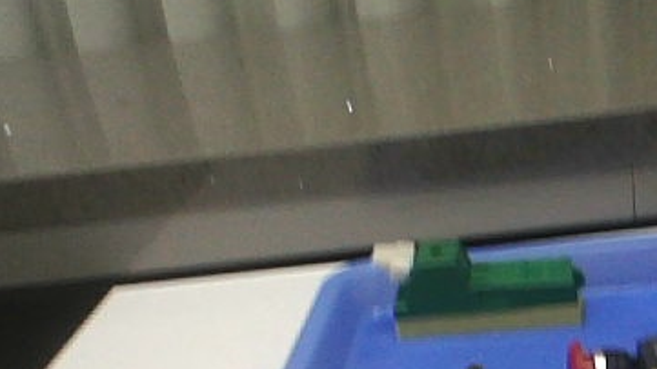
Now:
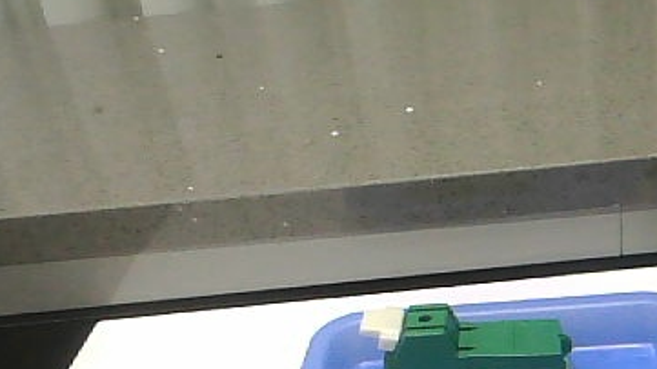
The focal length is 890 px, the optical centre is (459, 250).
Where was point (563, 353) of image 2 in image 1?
[576, 287]
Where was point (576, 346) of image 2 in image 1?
[588, 284]
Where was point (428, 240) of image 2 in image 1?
[441, 201]
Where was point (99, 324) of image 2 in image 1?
[114, 288]
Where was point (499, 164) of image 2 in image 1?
[511, 121]
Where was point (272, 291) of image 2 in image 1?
[286, 257]
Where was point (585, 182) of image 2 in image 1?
[596, 138]
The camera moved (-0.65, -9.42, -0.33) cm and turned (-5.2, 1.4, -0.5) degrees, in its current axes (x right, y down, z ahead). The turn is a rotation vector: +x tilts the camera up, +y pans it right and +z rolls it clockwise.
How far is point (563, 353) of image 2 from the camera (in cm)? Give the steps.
Match in image 1: (576, 287)
Lens distortion: small
Corrected for the turn = (576, 287) rotated by (5.2, -1.4, 0.5) degrees = (554, 207)
Parallax in y = 207 - 353 = -146 px
Pixels from centre = 207 - 250 = -43 px
Depth = (focal length × move down - pixels from centre × move ahead) / parallax = (890 × (-9.42) - (-43) × (-0.33)) / (-146) = (-8383.8 - 14.19) / (-146) = -8397.99 / (-146) = 57.5 cm
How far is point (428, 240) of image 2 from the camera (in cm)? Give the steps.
Match in image 1: (441, 201)
Lens distortion: small
Corrected for the turn = (441, 201) rotated by (5.2, -1.4, 0.5) degrees = (420, 119)
Parallax in y = 119 - 240 = -121 px
Pixels from centre = 119 - 250 = -131 px
Depth = (focal length × move down - pixels from centre × move ahead) / parallax = (890 × (-9.42) - (-131) × (-0.33)) / (-121) = (-8383.8 - 43.23) / (-121) = -8427.03 / (-121) = 69.6 cm
